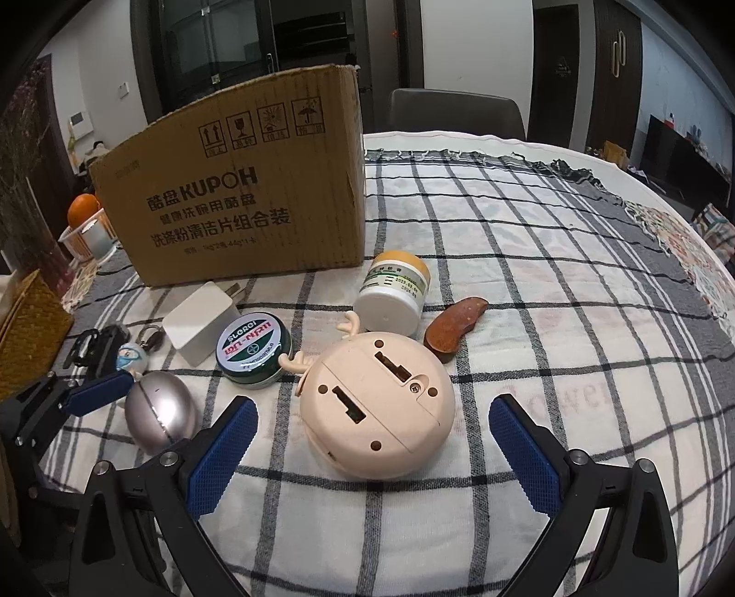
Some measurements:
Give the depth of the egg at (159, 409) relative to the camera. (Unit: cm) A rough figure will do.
approx. 12 cm
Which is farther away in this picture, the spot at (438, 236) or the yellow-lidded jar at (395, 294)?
the spot at (438, 236)
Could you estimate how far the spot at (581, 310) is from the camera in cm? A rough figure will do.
approx. 18 cm
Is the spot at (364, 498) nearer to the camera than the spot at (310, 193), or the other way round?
the spot at (364, 498)
